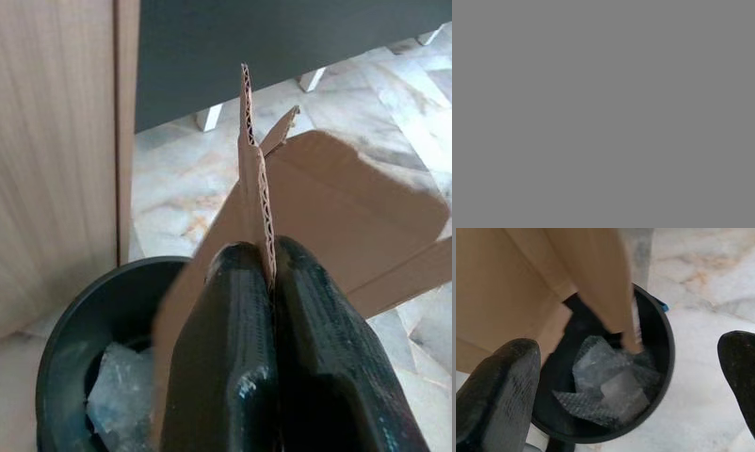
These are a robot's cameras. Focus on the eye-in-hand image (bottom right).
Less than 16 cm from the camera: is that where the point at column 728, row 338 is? yep
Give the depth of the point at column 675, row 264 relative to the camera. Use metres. 0.770 m
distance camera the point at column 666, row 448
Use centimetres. 64.4 cm
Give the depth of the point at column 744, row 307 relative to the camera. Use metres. 0.696 m
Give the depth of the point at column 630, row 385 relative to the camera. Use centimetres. 57.7 cm
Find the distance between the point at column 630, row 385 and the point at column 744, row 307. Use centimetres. 36.5 cm
